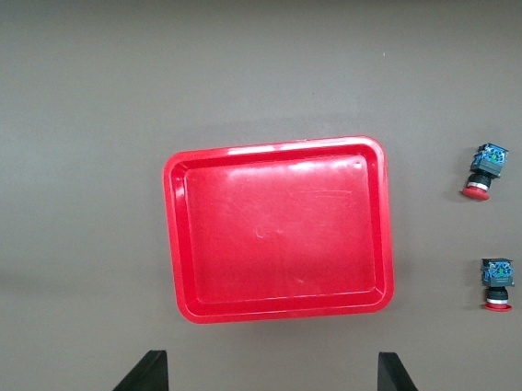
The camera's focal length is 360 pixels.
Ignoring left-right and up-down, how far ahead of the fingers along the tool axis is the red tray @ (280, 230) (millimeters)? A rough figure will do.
about 395 mm
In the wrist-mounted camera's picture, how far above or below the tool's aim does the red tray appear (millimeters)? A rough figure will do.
19 mm up
